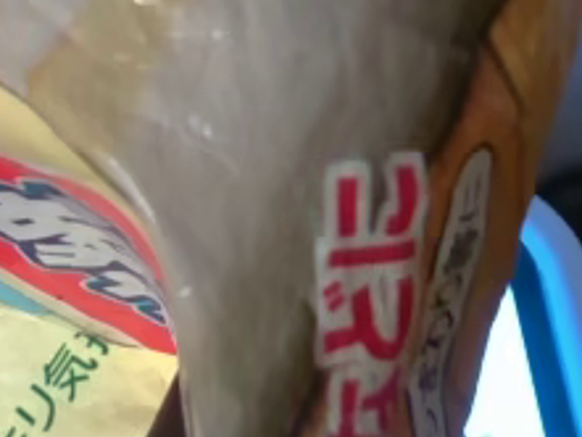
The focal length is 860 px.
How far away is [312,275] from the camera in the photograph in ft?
0.203

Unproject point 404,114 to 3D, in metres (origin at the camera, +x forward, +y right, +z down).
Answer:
(0.060, 0.008, -0.007)

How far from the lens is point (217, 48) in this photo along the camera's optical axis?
58 mm

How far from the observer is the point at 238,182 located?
0.198 ft

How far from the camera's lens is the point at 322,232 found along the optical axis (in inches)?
2.41

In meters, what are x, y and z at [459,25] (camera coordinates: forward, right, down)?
(0.060, 0.012, -0.014)

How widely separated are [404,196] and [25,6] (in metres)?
0.031

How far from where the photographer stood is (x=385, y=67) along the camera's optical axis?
0.192 ft

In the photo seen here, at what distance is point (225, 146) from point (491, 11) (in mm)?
22

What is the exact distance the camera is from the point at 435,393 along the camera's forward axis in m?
0.070

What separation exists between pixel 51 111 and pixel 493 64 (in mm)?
33

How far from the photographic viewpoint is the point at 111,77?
6.1 centimetres

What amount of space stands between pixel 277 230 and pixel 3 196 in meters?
0.039

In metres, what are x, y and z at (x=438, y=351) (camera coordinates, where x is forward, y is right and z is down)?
(0.069, 0.011, 0.010)

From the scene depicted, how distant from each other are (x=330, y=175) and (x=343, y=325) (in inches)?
0.44

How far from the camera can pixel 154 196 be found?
6.2 cm

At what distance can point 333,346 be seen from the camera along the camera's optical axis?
64mm
